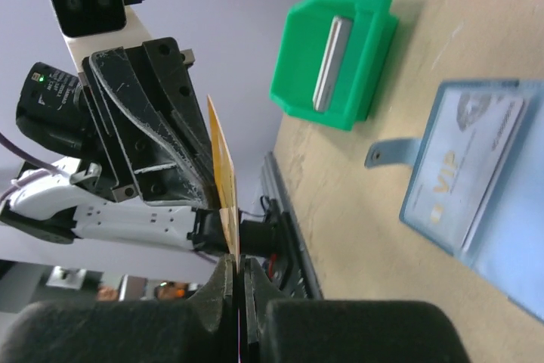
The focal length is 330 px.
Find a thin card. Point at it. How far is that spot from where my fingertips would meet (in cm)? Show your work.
Where the fingertips would meet: pixel (240, 244), depth ≈ 14.8 cm
Thin card: pixel (477, 116), depth ≈ 18.4 cm
Forward = object depth - fingertip depth = 18.4 - 14.8 = 3.6 cm
Right of the fingertips ≈ 13.4 cm
Down from the fingertips ≈ -6.5 cm
Total distance = sqrt(forward^2 + right^2 + down^2) = sqrt(3.6^2 + 13.4^2 + (-6.5)^2) = 15.3 cm
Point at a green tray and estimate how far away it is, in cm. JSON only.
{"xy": [308, 22], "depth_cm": 40.0}
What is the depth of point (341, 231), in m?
0.36
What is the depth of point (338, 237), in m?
0.36
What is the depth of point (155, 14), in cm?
65.8
